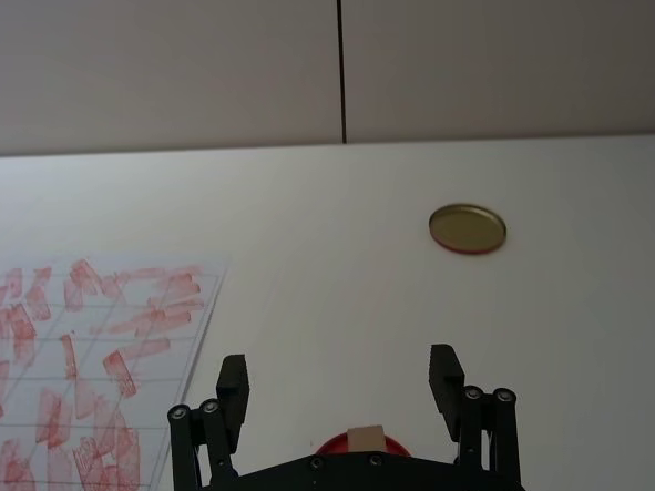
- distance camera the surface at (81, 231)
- 427 millimeters
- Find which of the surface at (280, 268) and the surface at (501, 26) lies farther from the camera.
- The surface at (501, 26)
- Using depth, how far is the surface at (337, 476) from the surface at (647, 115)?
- 575 millimeters
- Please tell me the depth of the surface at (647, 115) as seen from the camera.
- 497 millimeters
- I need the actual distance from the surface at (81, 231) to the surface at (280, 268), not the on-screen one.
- 210 millimeters
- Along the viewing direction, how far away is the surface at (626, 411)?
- 274 millimeters
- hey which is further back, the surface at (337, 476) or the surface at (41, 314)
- The surface at (41, 314)
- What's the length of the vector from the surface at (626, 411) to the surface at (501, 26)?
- 377 millimeters
